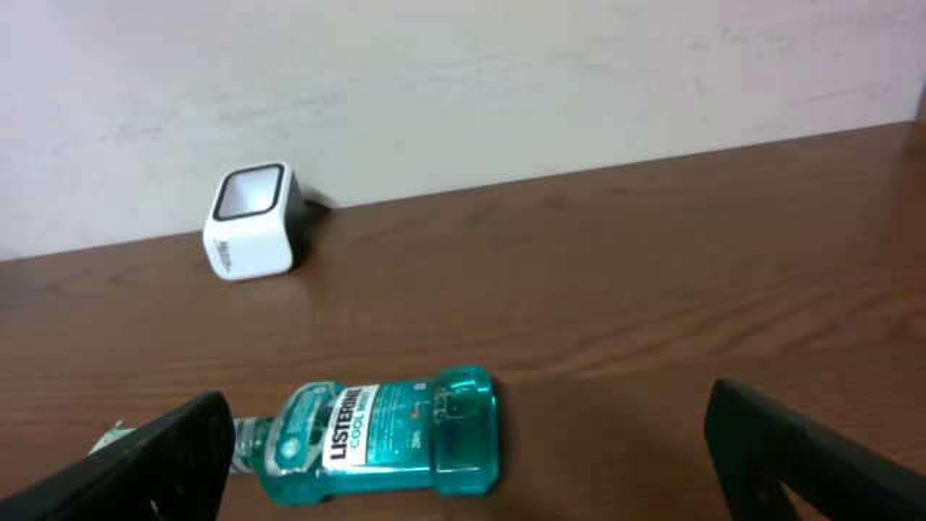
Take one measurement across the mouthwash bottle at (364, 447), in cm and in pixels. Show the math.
Physical size ≈ 5.7 cm
Edge pixels: (361, 387), (367, 491)
Apparent size = sqrt((367 - 361)^2 + (491 - 387)^2) = 104 px
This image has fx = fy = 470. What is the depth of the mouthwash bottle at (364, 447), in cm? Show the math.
Depth = focal length * physical size / apparent size = 470 * 5.7 / 104 = 25.8 cm
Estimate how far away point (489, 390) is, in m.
0.271
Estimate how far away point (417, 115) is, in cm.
55.4
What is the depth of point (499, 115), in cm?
55.3
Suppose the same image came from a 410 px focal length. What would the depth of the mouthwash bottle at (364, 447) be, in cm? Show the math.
Depth = focal length * physical size / apparent size = 410 * 5.7 / 104 = 22.5 cm
